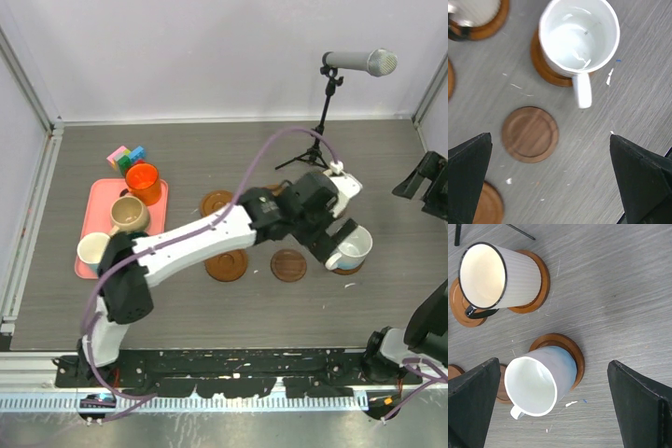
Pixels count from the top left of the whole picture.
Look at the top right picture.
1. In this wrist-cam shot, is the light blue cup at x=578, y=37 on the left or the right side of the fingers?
Right.
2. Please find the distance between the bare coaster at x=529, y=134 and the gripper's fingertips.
Approx. 17.2 cm.
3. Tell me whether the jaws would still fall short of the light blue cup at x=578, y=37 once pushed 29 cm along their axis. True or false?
False.
